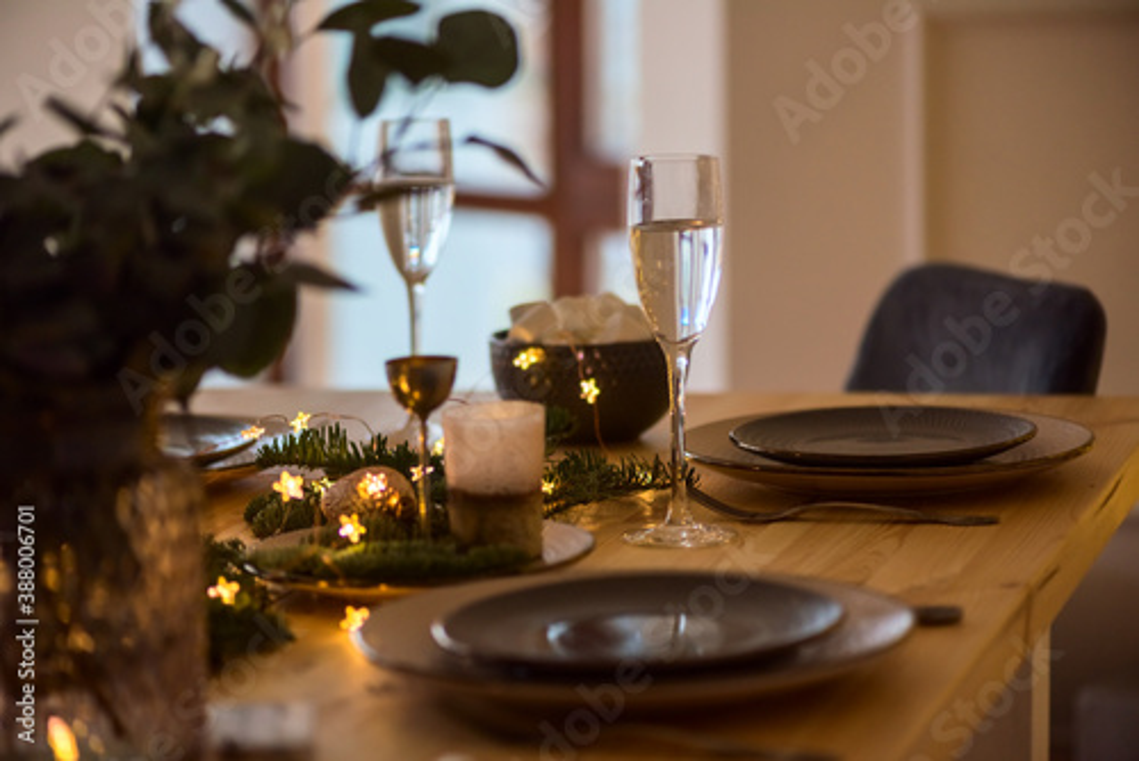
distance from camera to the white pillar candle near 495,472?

Maybe 1390 mm.

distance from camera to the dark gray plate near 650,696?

Maybe 1129 mm.

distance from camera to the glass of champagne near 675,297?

Maybe 1513 mm.

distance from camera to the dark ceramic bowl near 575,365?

Maybe 1811 mm.

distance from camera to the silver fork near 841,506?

Maybe 1563 mm.

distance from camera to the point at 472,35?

Maybe 1228 mm.

